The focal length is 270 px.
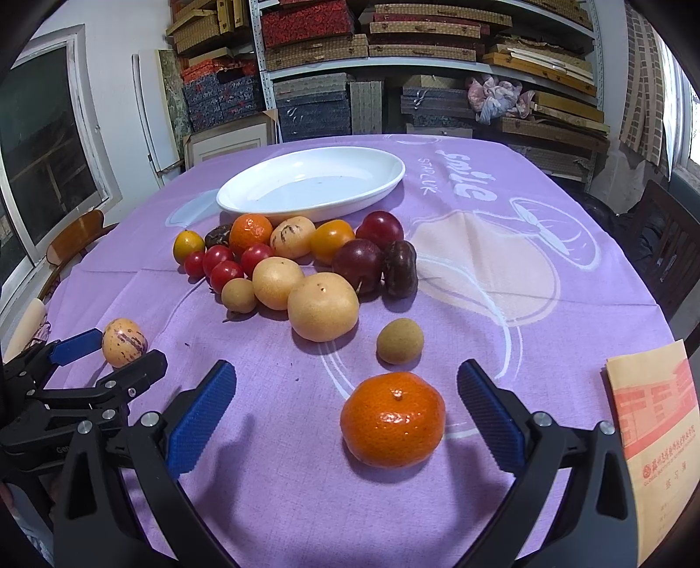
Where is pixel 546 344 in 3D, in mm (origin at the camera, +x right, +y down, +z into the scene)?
(143, 40, 150)

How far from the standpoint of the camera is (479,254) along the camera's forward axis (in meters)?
0.226

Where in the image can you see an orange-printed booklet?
(648,437)

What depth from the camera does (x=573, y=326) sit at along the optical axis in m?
0.155

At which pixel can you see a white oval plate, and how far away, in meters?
(385, 186), 0.268 meters

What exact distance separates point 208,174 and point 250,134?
86.0 cm

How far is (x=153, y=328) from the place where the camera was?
7.81 inches

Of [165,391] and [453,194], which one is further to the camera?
[453,194]

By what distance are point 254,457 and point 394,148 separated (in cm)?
58.2

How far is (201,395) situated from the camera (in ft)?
0.258

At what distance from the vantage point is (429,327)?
175 millimetres

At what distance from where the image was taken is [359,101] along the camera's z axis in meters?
1.142

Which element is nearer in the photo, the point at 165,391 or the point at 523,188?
the point at 165,391

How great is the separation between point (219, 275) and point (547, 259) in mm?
310

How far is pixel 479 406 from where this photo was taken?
0.086 meters

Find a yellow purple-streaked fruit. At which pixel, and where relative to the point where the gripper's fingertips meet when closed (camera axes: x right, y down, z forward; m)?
(124, 342), offset (-0.176, 0.007, 0.027)

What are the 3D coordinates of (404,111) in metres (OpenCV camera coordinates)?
(0.294, -0.881, 1.111)

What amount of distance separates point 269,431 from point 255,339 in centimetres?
7.0

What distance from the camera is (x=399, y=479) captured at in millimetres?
108

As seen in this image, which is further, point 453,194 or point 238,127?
point 238,127

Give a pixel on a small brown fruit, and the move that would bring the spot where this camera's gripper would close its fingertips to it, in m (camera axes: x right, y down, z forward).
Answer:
(399,341), offset (0.030, -0.006, 0.020)

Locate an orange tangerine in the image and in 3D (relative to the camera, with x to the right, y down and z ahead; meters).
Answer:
(393, 420), at (0.018, 0.051, 0.095)
